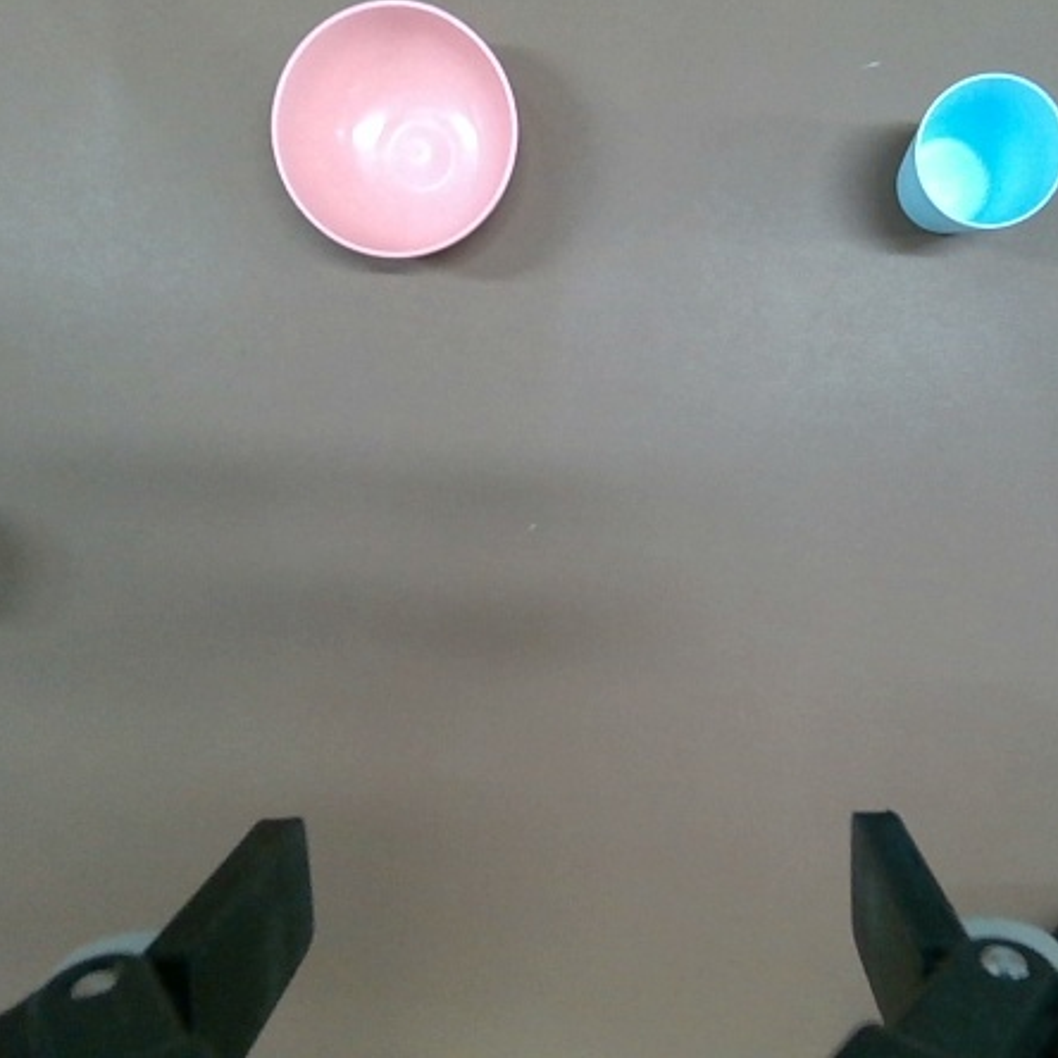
Am I right that the blue cup near (985, 163) is wider than 200 millimeters? Reply YES or NO. NO
If I'm looking through this camera, how far away is the blue cup near (985, 163)? Tell me briefly. The blue cup near (985, 163) sits about 524 millimeters away.
